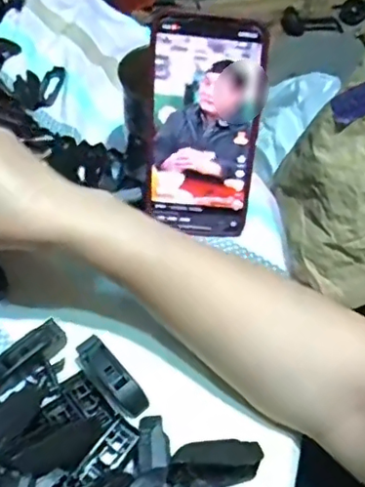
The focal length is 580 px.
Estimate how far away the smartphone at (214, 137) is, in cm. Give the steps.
Edge pixels: (210, 15), (203, 235)
Physical size parallel to the image plane ~ 15.4 cm
Size in pixels = sqrt((210 - 203)**2 + (235 - 15)**2) = 220 px
Depth = focal length * physical size / size in pixels = 580 * 15.4 / 220 = 40.6 cm
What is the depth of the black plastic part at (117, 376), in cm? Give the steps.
Edge pixels: (79, 344), (140, 414)
Physical size parallel to the image plane ~ 5.6 cm
Size in pixels = sqrt((140 - 79)**2 + (414 - 344)**2) = 93 px
Depth = focal length * physical size / size in pixels = 580 * 5.6 / 93 = 34.9 cm
